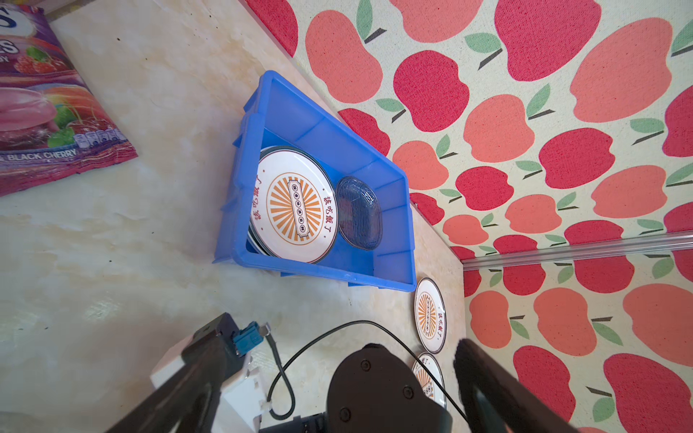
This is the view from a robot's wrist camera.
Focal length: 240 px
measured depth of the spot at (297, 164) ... 40.7 cm
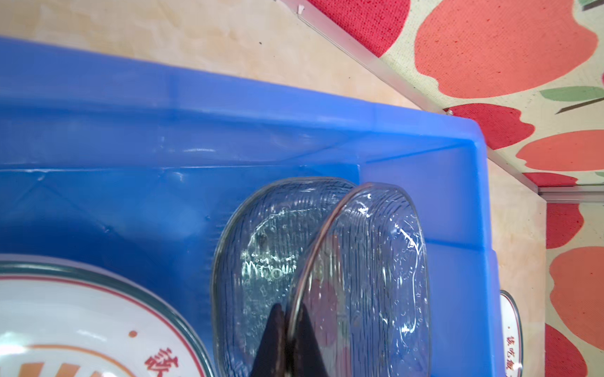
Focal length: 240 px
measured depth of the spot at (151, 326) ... 10.4 cm
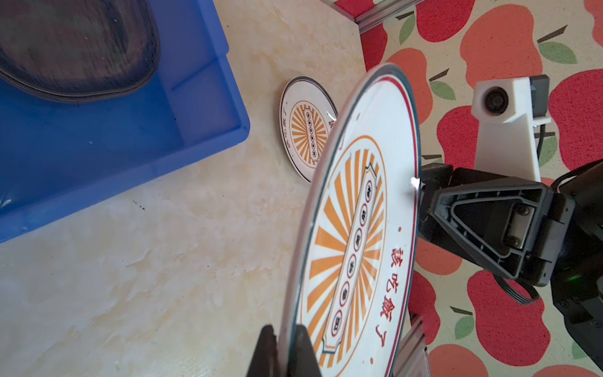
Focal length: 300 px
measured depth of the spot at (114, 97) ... 25.2 cm
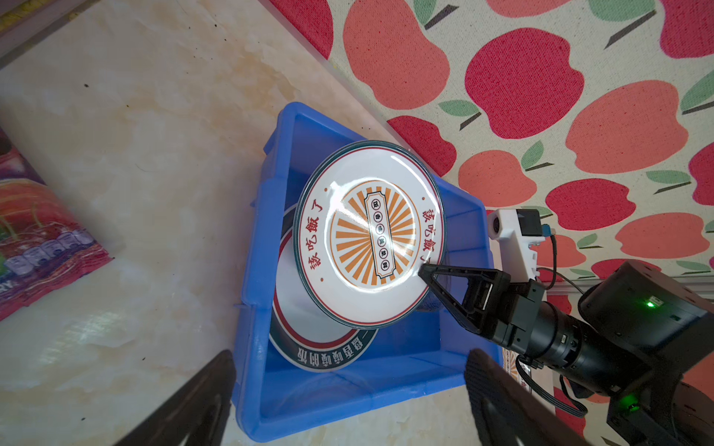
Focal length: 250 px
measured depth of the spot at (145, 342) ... 20.5 cm
